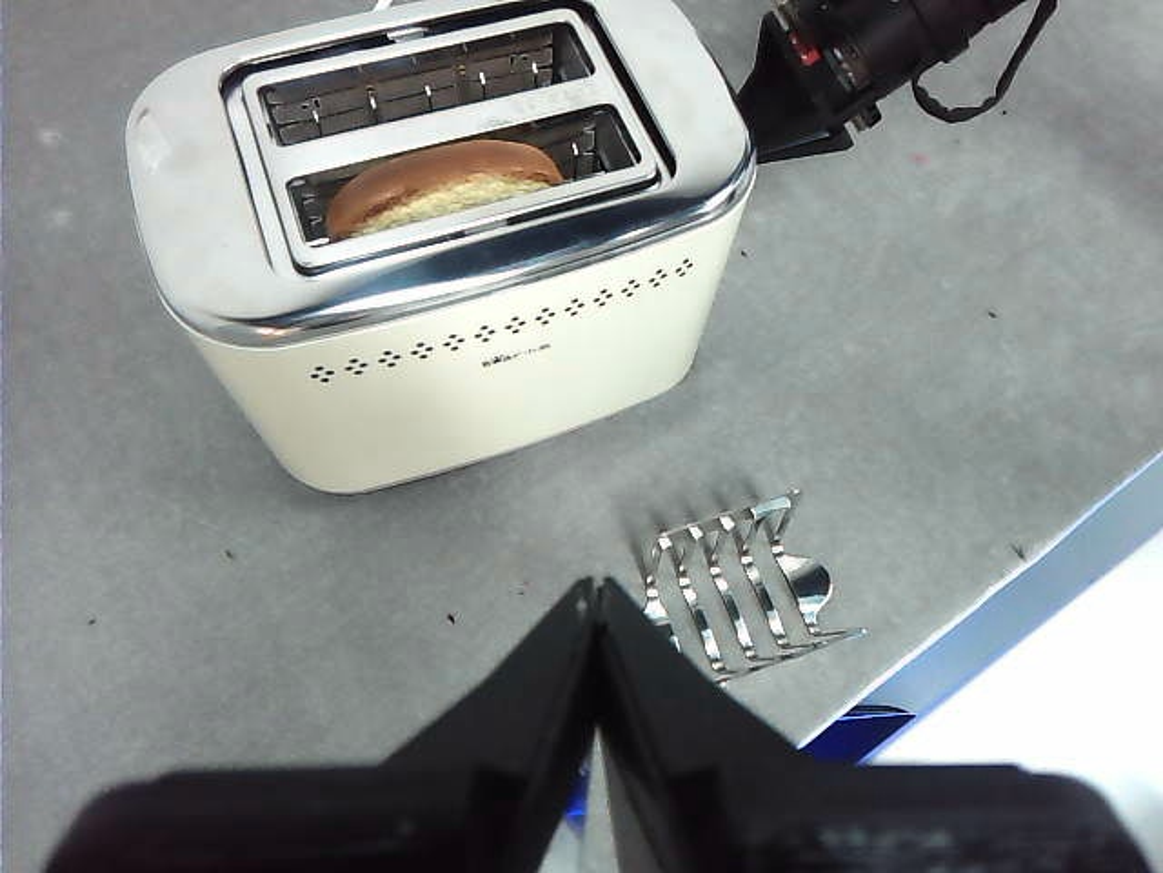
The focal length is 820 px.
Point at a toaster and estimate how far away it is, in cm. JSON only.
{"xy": [418, 350], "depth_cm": 32.9}
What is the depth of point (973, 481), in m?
0.488
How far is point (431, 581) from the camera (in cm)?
44.1
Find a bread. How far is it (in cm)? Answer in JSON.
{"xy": [442, 180], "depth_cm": 33.3}
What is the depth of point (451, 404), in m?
0.381
